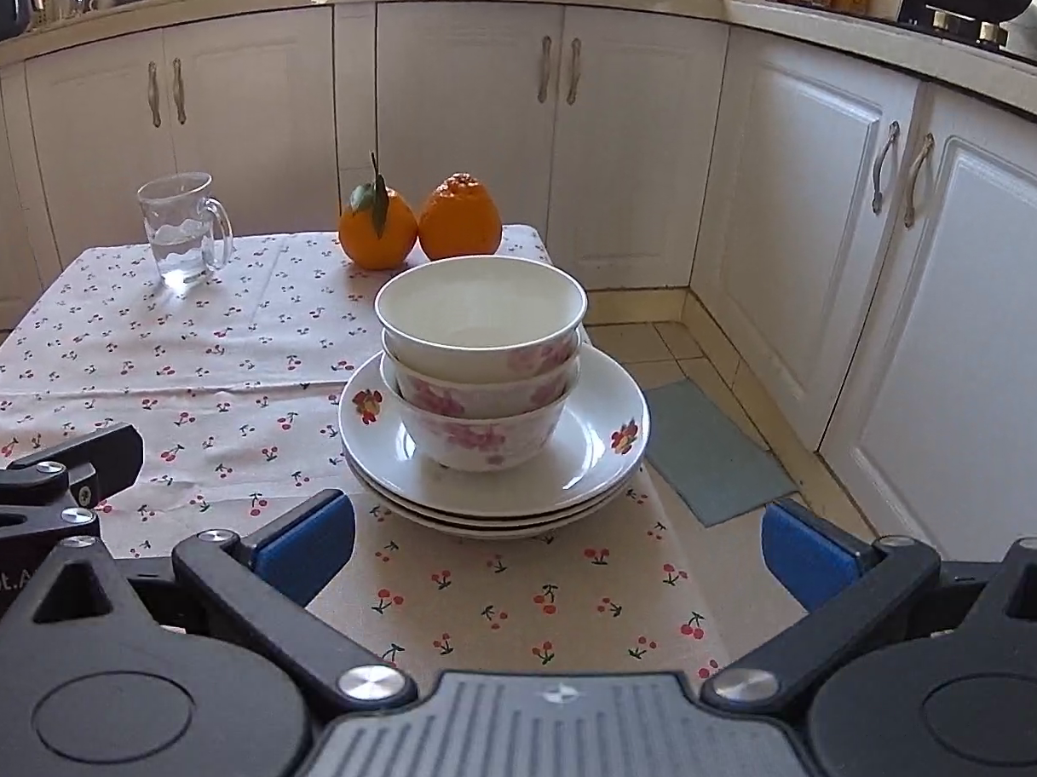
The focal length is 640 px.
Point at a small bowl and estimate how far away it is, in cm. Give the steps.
Pixel: (461, 443)
Edge pixels: (393, 405), (548, 439)
Size in the image = √((548 − 393)² + (439 − 405)²) = 159 px
Physical size ≈ 8.5 cm
Distance = focal length × physical size / size in the image = 640 × 8.5 / 159 = 34.2 cm
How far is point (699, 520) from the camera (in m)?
1.083
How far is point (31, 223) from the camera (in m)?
1.101
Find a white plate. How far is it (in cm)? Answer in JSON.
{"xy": [598, 443], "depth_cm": 38.1}
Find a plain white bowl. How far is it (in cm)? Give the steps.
Pixel: (465, 319)
Edge pixels: (378, 319), (581, 319)
Size in the image = 581 − 378 = 203 px
Physical size ≈ 10.7 cm
Distance = focal length × physical size / size in the image = 640 × 10.7 / 203 = 33.7 cm
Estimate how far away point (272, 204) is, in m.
1.260
